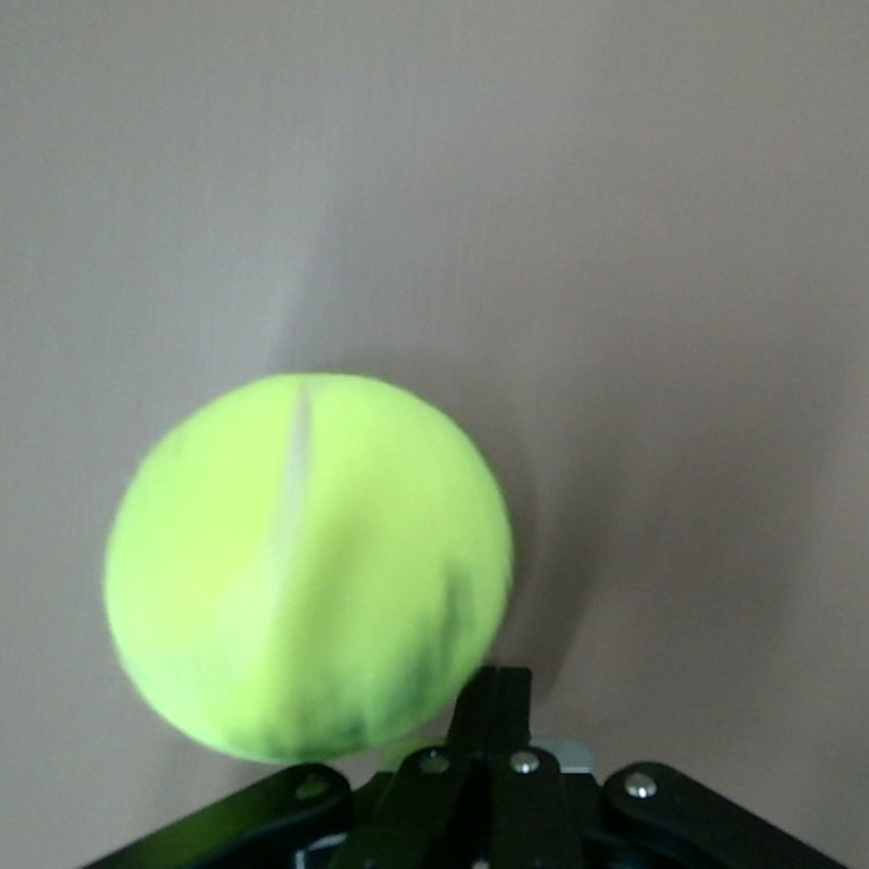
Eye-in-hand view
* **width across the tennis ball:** 7.0 centimetres
